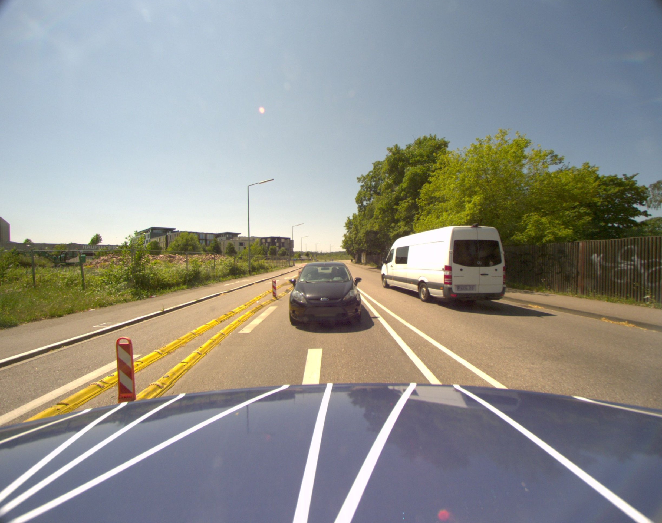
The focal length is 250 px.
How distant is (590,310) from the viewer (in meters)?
7.45

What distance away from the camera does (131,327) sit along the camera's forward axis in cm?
623

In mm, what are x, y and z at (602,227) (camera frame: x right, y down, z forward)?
(46649, -5793, 42317)

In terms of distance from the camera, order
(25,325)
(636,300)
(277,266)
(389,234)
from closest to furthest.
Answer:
(25,325), (636,300), (389,234), (277,266)

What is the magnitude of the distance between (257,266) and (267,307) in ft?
62.8

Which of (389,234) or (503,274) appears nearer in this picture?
(503,274)

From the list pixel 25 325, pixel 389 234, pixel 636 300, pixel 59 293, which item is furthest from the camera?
pixel 389 234

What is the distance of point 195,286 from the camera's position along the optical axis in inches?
540

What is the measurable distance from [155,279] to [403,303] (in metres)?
11.0

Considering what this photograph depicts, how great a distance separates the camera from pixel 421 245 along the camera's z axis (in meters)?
9.14

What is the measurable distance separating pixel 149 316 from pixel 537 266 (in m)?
15.1

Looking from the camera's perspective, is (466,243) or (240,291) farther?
(240,291)

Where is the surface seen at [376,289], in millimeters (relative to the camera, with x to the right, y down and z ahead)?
(2481, 1493, 13213)

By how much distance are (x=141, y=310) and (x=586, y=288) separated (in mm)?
15655

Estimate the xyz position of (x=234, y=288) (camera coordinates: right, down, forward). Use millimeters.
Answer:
(-5608, 1548, 14374)

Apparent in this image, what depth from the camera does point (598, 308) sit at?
24.8 ft

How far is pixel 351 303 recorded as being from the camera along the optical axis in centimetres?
558

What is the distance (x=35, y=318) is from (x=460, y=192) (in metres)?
17.6

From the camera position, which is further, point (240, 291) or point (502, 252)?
point (240, 291)

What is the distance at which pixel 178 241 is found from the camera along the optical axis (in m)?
62.4

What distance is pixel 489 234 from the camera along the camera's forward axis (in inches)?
256

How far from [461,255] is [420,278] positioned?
7.77 ft

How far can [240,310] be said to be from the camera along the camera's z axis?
799 centimetres
